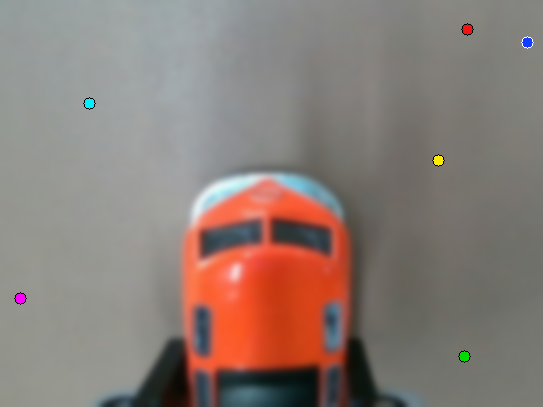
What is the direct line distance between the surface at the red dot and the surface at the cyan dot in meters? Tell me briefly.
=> Somewhere around 0.119 metres.
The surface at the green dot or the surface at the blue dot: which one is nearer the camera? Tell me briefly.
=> Going with the surface at the blue dot.
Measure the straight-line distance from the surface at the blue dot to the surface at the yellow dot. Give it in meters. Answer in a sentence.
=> It's about 0.044 metres.
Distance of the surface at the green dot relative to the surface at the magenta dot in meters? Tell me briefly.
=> roughly 0.153 metres
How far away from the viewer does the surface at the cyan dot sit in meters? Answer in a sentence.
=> The depth is 0.156 metres.
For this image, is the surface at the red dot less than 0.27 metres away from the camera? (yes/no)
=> Yes.
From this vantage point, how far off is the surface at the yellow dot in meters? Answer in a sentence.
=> It's 0.154 metres away.
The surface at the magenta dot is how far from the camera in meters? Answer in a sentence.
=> The camera is 0.173 metres from the surface at the magenta dot.
